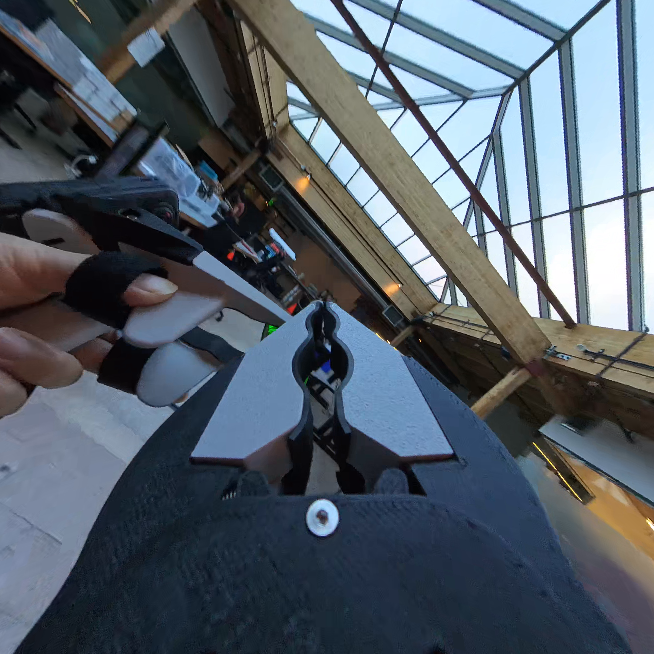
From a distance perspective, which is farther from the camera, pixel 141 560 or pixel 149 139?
pixel 149 139

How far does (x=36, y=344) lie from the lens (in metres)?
0.120

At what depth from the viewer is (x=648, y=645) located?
9.243ft

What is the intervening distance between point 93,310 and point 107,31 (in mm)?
7299

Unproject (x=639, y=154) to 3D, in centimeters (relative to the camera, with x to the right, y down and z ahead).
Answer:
(408.6, -225.3, 358.4)

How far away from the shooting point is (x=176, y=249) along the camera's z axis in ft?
0.463

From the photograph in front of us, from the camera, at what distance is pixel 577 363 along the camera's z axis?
4.168 meters

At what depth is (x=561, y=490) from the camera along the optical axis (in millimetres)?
4299

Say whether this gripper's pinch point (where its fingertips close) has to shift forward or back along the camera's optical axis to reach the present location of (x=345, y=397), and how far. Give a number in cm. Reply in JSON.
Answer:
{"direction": "back", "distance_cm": 7.3}

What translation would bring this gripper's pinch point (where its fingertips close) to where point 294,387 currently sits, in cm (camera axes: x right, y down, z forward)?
(-0.8, 3.2, -7.0)

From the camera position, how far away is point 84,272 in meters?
0.116

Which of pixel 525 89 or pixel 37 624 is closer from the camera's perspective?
pixel 37 624

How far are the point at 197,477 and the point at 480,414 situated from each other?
5.664 metres

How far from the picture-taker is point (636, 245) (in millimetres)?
3810

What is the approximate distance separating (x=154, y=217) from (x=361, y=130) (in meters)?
4.657

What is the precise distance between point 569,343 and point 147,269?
6.017 meters

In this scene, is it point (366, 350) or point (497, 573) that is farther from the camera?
point (366, 350)

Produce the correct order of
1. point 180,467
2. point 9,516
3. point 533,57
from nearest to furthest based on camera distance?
point 180,467
point 9,516
point 533,57

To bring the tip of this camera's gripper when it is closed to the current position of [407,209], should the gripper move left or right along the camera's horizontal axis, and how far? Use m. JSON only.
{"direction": "right", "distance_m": 1.208}

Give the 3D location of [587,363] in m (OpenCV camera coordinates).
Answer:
(3.850, 0.537, 4.062)

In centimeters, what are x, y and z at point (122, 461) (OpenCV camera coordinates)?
(-82.8, 54.6, 111.3)

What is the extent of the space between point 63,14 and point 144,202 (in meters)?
6.769

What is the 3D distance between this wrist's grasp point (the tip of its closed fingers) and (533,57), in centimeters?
701.7

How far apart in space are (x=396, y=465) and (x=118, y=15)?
7.373 meters

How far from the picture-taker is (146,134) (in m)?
0.497

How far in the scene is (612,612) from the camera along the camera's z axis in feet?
10.223

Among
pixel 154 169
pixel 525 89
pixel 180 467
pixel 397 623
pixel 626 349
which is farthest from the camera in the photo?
pixel 525 89
